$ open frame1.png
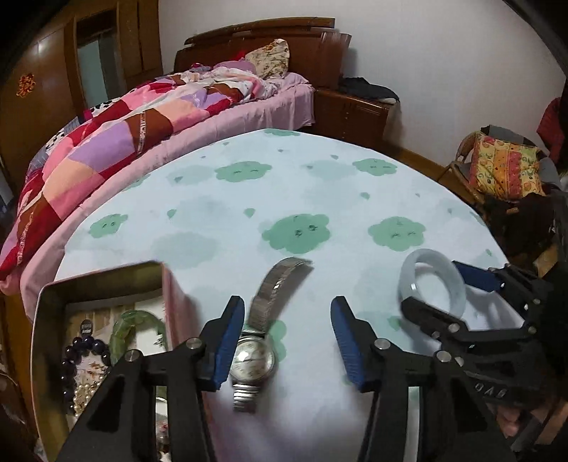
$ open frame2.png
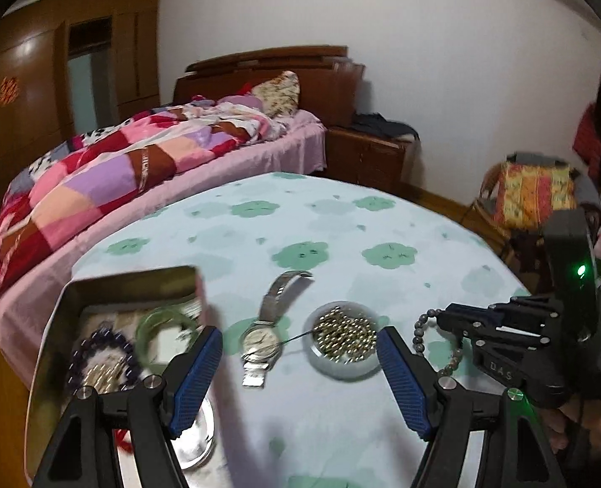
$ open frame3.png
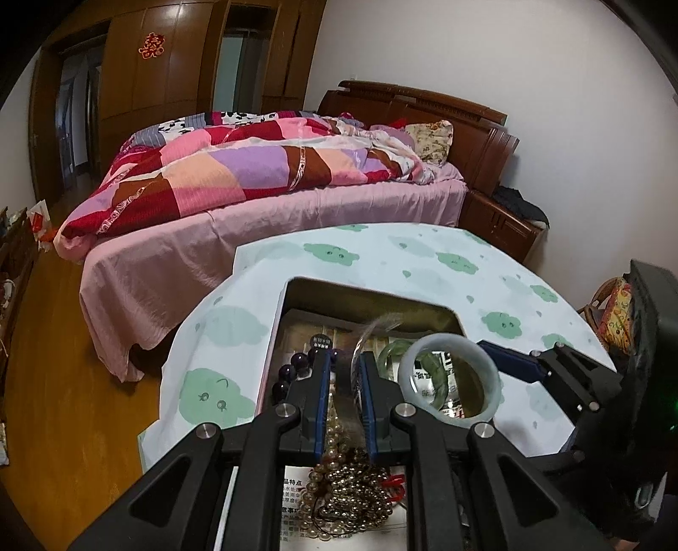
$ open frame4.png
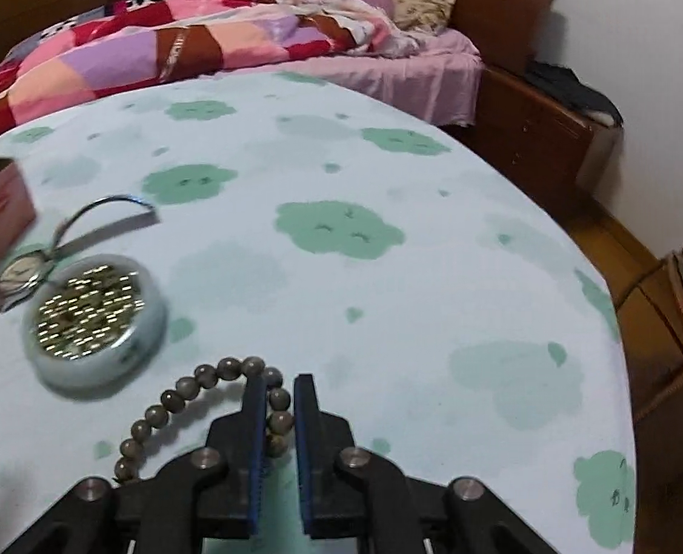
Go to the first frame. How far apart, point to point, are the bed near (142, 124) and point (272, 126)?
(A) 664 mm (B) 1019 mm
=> (A)
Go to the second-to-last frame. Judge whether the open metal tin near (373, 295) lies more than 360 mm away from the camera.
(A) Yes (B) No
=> (B)
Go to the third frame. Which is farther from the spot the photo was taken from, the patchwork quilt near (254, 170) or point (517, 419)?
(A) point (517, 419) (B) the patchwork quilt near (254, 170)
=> (B)
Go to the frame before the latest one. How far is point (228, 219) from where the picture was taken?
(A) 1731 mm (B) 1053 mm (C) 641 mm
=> (C)
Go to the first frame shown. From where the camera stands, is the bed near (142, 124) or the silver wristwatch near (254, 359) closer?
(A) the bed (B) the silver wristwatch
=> (B)
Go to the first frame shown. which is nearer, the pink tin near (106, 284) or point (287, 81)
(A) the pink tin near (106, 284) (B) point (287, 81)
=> (A)
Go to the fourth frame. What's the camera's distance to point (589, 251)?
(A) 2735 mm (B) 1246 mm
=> (B)
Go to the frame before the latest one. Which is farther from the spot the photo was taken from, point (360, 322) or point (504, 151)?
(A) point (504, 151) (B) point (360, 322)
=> (A)
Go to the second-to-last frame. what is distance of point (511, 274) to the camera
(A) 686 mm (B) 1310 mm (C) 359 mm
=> (C)
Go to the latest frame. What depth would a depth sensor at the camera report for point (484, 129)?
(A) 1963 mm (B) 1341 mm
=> (B)
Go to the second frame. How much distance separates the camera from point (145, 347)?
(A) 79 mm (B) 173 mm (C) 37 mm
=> (B)
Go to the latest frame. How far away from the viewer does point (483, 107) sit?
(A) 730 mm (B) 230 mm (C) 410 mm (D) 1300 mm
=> (D)
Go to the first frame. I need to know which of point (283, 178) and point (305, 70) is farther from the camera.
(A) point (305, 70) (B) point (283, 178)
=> (A)
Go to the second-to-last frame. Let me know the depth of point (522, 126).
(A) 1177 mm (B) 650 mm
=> (A)
